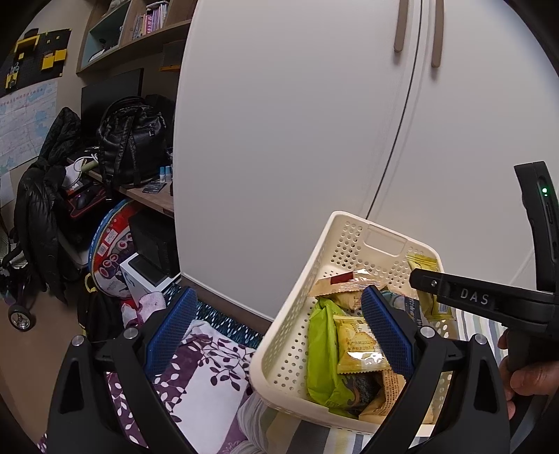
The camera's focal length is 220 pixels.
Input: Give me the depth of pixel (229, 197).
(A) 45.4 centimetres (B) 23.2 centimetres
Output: A
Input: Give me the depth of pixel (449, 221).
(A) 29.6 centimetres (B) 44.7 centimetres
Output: A
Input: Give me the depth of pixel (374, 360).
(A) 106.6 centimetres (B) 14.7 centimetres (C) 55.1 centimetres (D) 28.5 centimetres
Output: B
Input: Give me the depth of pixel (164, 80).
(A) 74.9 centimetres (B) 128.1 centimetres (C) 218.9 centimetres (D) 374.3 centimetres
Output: A
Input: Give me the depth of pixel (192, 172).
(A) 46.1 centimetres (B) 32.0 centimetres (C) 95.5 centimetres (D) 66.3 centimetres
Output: A
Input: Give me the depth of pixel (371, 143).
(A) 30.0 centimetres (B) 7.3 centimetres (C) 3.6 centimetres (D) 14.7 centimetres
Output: A
